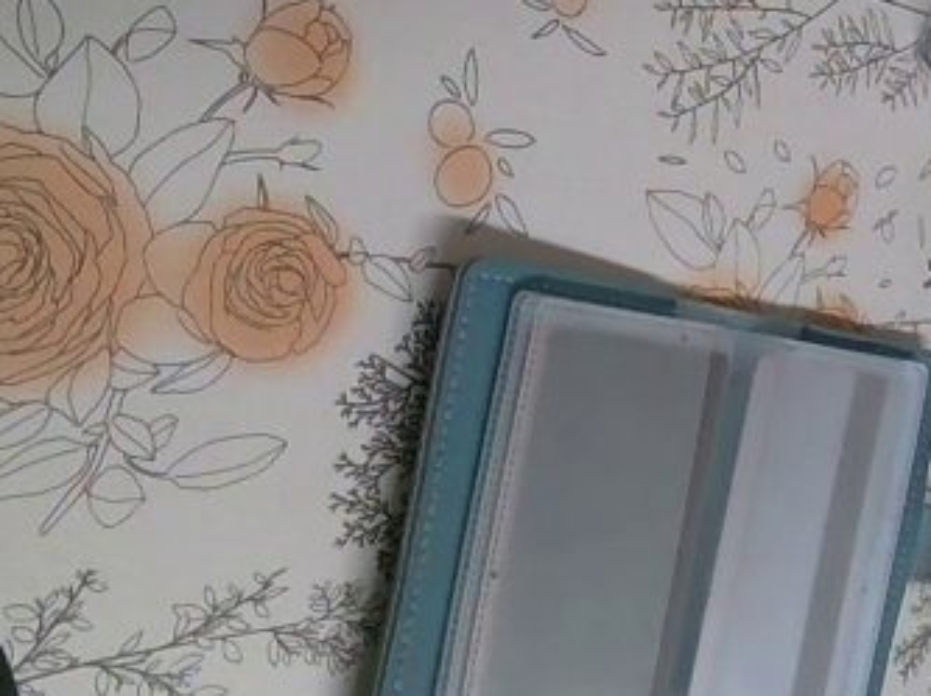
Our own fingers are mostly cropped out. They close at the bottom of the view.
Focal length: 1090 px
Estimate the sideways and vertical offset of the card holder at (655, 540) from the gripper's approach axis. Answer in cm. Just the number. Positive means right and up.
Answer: (2.5, -7.5)
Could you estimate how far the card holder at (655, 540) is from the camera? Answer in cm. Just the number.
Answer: 22.7
